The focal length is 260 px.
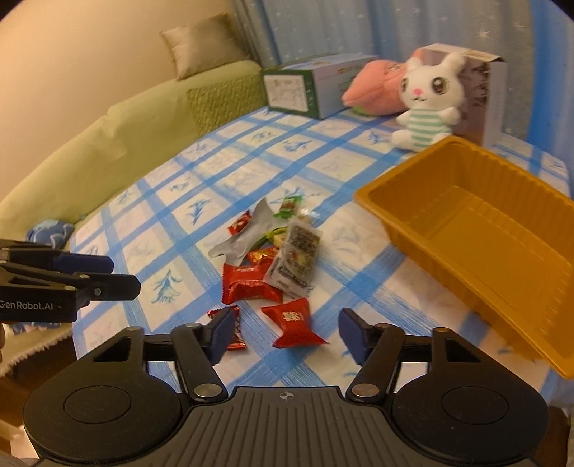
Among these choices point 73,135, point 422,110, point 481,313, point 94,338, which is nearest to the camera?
point 481,313

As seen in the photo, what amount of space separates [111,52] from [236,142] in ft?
4.610

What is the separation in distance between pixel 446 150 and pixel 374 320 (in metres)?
0.252

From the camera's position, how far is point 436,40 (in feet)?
1.588

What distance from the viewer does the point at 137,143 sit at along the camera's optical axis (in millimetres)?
1260

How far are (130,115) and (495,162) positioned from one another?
1.572 meters

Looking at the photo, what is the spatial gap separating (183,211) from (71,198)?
1.382 m

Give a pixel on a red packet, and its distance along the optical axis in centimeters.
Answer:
(294, 323), 22.8 centimeters

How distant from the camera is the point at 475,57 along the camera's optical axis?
0.266 metres

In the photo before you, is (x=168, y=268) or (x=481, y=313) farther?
(x=168, y=268)

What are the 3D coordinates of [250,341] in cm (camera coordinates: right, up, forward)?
(-3.5, -9.3, 25.8)

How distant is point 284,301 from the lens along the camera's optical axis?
10.94 inches

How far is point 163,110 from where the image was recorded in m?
1.221

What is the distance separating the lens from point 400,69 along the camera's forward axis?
433 mm

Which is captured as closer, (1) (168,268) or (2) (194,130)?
(1) (168,268)

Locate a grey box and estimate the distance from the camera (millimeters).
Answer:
(492, 97), 300 millimeters

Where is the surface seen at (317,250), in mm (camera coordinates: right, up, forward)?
(38, -2, 319)

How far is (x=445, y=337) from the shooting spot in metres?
0.076

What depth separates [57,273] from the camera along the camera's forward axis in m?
0.122
